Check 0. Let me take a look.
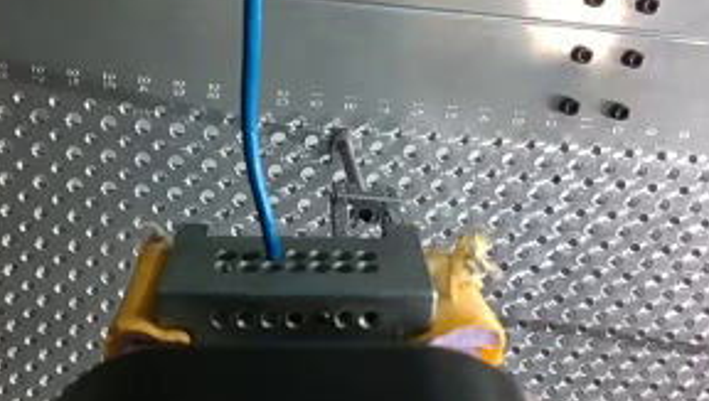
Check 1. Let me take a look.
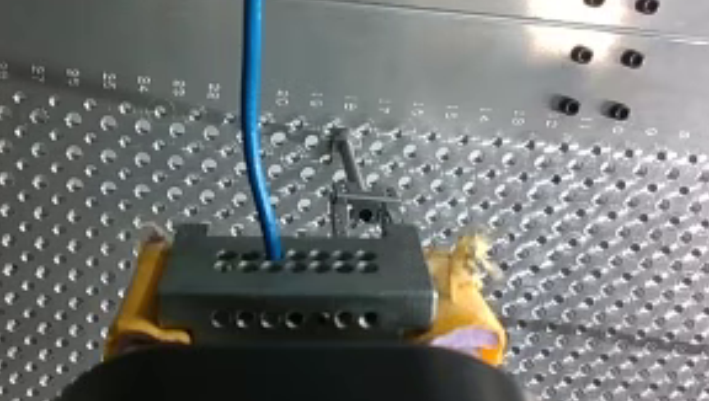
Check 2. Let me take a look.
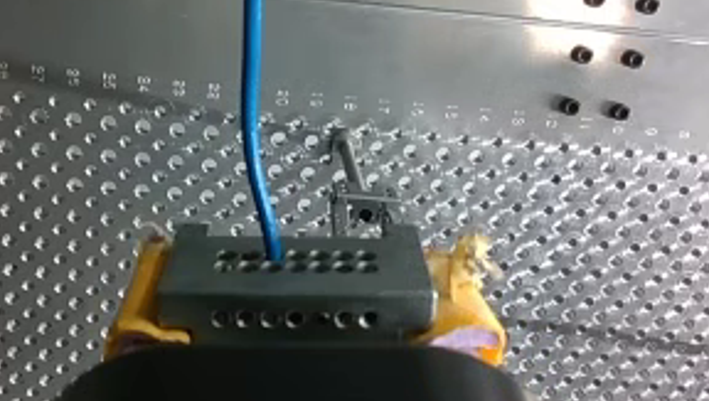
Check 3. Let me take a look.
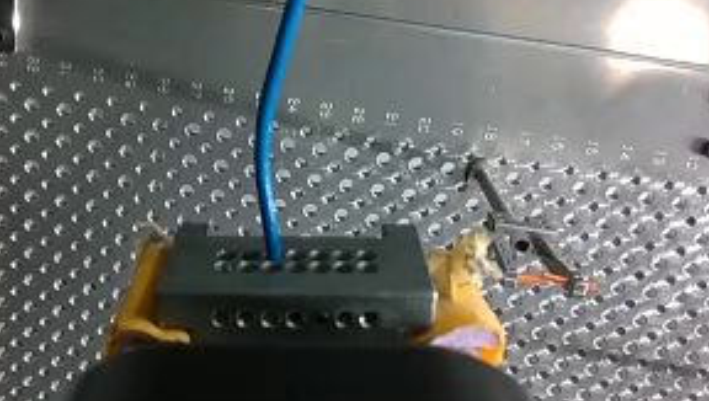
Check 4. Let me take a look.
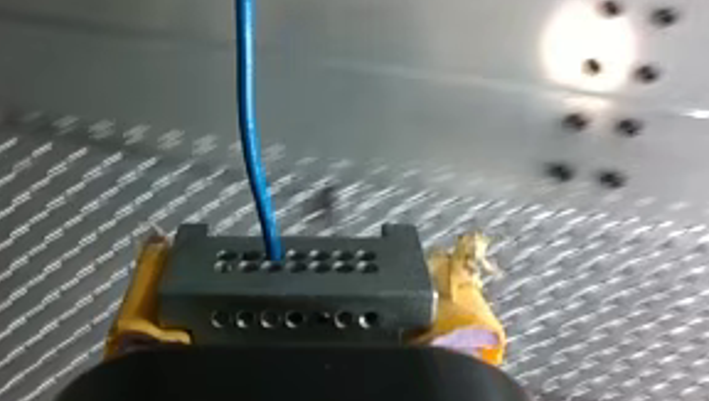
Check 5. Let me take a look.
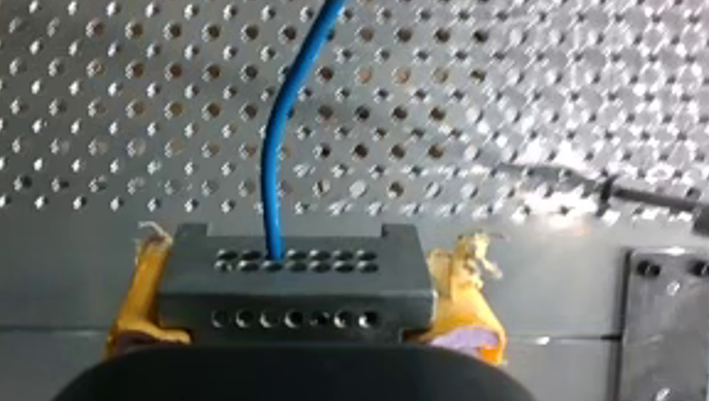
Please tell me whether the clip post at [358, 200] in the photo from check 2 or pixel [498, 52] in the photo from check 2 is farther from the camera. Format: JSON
{"value": "pixel [498, 52] in the photo from check 2"}
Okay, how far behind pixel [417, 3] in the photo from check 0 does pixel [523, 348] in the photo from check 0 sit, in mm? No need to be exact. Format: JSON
{"value_mm": 83}
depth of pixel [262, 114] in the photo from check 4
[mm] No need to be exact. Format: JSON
{"value_mm": 417}
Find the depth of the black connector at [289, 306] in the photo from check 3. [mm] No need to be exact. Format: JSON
{"value_mm": 113}
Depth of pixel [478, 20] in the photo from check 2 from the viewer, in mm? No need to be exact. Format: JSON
{"value_mm": 426}
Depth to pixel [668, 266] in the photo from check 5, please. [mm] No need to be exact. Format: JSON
{"value_mm": 415}
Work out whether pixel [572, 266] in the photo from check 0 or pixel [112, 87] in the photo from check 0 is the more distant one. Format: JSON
{"value": "pixel [572, 266] in the photo from check 0"}
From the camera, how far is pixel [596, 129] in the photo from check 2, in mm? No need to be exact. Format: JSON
{"value_mm": 454}
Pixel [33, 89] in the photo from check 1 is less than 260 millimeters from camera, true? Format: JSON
{"value": false}
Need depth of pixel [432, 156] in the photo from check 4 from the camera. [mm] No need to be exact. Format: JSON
{"value_mm": 432}
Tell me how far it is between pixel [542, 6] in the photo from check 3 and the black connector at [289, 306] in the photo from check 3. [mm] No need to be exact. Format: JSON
{"value_mm": 359}
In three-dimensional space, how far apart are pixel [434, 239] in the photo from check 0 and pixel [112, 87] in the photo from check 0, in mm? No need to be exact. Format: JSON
{"value_mm": 217}
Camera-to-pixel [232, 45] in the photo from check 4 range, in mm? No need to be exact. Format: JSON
{"value_mm": 404}
